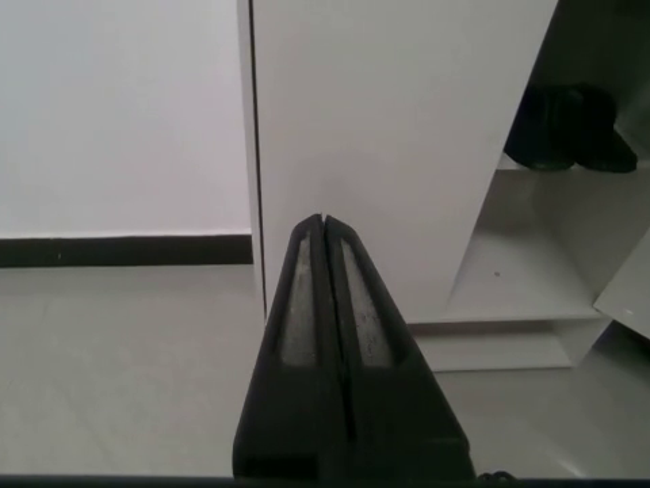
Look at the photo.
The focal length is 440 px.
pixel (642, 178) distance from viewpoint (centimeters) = 59.3
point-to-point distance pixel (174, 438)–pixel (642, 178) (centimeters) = 72.2
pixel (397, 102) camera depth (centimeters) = 40.8
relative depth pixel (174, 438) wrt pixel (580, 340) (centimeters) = -10.0
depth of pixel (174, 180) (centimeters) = 74.1
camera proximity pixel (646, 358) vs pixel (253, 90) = pixel (253, 90)
